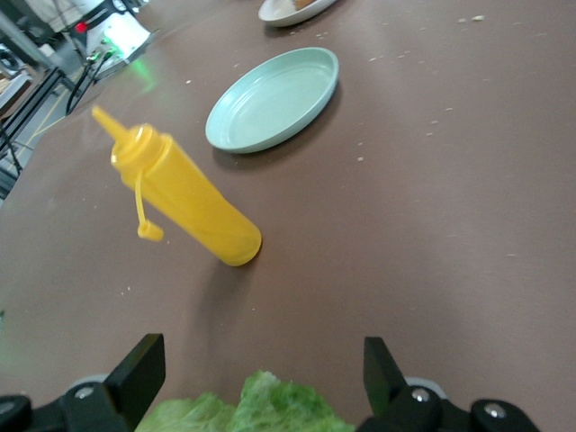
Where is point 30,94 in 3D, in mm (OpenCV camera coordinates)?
(-1307, -621, 1733)

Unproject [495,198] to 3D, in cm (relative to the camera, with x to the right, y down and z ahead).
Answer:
(15.4, -1.4, 26.0)

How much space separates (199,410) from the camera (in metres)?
0.244

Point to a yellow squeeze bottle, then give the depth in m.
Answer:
(184, 198), 0.251 m

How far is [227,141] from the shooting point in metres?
0.474

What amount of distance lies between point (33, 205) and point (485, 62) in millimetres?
808

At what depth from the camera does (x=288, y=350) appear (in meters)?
0.264

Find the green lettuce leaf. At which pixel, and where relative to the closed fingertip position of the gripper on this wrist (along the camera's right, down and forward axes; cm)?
(261, 409), offset (-0.9, 7.0, 6.9)

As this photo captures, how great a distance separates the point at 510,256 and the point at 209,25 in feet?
3.037

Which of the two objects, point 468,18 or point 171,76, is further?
point 171,76

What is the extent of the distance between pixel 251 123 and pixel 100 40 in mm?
882

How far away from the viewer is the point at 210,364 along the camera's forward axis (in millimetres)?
289

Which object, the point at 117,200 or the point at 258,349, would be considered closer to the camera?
the point at 258,349

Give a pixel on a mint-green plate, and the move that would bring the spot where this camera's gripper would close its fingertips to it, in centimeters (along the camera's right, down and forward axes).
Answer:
(270, 99), offset (-1.8, -23.0, 33.7)

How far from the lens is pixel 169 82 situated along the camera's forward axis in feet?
2.531

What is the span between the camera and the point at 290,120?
442mm

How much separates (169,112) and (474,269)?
601 mm

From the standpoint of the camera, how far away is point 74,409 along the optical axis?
98mm

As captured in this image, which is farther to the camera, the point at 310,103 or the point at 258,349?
the point at 310,103

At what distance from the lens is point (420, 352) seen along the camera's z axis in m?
0.222
